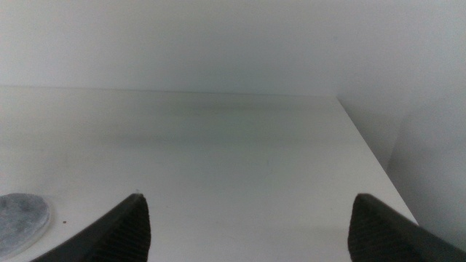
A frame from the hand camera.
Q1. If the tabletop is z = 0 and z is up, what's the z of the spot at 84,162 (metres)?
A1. approximately 0.000 m

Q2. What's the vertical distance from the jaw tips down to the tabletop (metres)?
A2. approximately 0.161 m

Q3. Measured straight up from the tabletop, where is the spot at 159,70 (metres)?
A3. approximately 0.046 m

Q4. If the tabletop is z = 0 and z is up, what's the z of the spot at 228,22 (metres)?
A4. approximately 0.139 m

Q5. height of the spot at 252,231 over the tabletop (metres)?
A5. approximately 0.000 m

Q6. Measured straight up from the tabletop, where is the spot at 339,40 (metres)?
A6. approximately 0.114 m

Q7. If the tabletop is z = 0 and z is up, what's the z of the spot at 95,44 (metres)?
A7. approximately 0.091 m

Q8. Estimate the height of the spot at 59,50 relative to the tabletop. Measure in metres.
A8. approximately 0.078 m

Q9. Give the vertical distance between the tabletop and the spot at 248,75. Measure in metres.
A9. approximately 0.042 m

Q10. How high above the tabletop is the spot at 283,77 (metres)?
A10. approximately 0.041 m

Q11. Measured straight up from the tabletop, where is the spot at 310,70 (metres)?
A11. approximately 0.057 m

